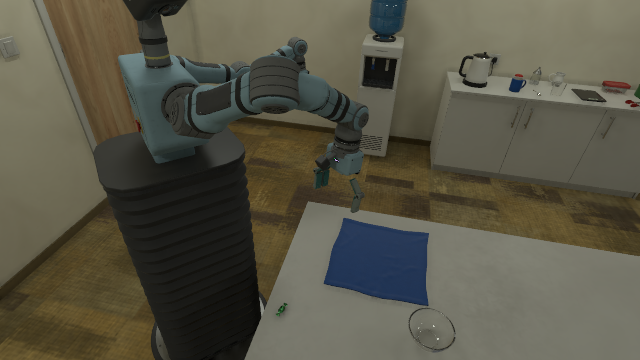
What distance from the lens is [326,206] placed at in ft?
4.701

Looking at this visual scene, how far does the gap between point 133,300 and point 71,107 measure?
3.984ft

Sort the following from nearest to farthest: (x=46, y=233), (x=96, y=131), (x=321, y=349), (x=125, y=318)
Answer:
(x=321, y=349) < (x=125, y=318) < (x=46, y=233) < (x=96, y=131)

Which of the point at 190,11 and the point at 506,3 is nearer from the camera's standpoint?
the point at 506,3

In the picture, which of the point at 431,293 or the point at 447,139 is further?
the point at 447,139

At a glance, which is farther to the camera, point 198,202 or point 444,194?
point 444,194

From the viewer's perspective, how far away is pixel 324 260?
119.8 centimetres

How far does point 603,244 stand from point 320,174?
243.9 cm

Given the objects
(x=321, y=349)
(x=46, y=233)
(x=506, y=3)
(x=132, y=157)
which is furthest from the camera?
(x=506, y=3)

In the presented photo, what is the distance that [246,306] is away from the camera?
1397 millimetres

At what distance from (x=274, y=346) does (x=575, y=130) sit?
2.724 m

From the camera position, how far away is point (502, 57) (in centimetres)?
284.9

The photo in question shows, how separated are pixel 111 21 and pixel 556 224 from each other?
3.363 meters

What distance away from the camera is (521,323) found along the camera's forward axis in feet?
3.369

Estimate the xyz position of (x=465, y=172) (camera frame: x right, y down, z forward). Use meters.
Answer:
(1.243, -0.064, 3.024)

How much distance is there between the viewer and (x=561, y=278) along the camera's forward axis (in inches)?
46.03

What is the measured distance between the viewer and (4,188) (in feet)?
5.975

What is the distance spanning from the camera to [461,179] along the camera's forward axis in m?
2.965

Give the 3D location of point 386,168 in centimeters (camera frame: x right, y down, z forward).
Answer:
(57.6, -10.0, 306.4)

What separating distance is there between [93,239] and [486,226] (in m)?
2.630

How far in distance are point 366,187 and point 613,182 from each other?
1920mm

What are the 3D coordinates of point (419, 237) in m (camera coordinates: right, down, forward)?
(0.365, 0.211, 1.299)

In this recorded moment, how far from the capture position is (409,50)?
297.2 cm
